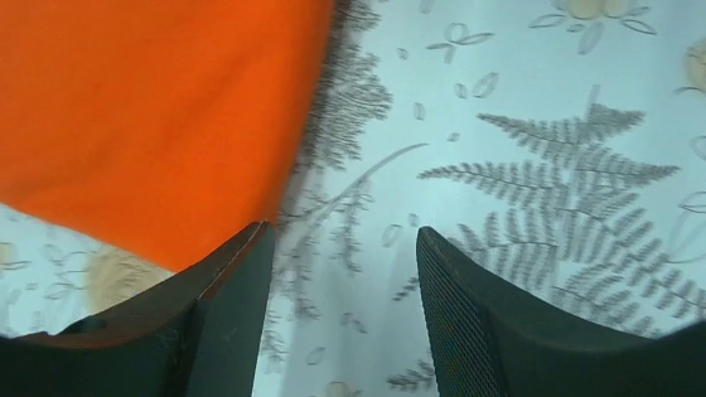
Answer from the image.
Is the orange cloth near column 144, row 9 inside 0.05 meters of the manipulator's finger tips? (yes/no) No.
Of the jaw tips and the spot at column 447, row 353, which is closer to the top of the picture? The jaw tips.
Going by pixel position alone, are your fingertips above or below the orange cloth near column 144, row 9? Below.
